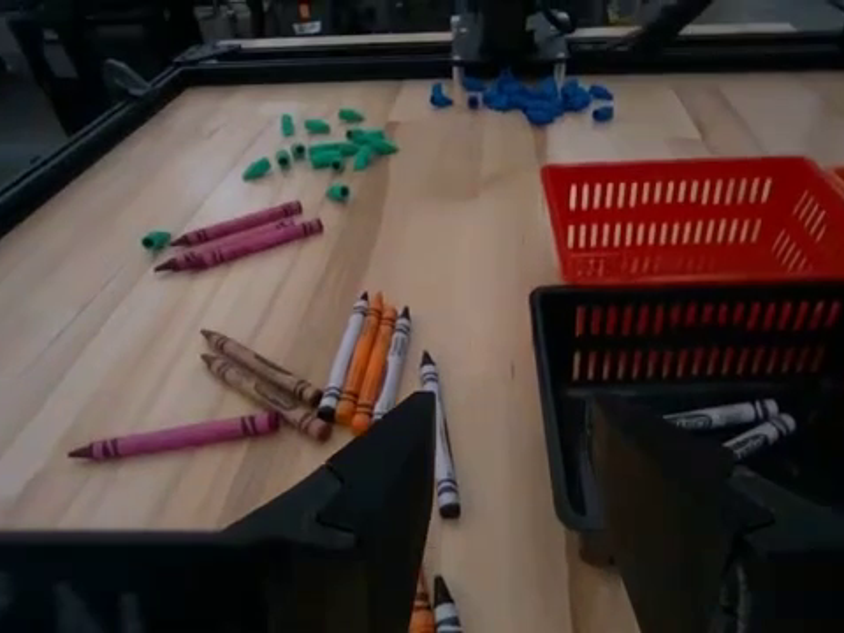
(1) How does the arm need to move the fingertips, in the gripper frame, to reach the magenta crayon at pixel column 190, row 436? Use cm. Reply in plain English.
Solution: Travel 13.7 centimeters left, 8.1 centimeters down and 12.6 centimeters forward.
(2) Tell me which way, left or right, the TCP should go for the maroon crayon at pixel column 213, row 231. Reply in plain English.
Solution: Should be left.
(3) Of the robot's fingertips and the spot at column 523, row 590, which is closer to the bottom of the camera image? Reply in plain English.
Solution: The spot at column 523, row 590 is nearer the bottom of the camera image than the robot's fingertips.
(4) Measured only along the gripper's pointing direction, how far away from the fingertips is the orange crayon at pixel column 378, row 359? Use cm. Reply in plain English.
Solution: Close to 16.6 centimeters.
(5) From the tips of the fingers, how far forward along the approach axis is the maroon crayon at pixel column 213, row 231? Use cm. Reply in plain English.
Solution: 28.7 centimeters from the fingertips.
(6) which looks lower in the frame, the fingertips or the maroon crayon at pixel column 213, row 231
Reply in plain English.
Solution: In the frame, the fingertips appear lower than the maroon crayon at pixel column 213, row 231.
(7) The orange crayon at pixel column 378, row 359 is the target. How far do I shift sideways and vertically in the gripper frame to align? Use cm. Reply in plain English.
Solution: The sideways and vertical offset from the gripper's axis to the orange crayon at pixel column 378, row 359 is 5.6 centimeters left and 6.0 centimeters down.
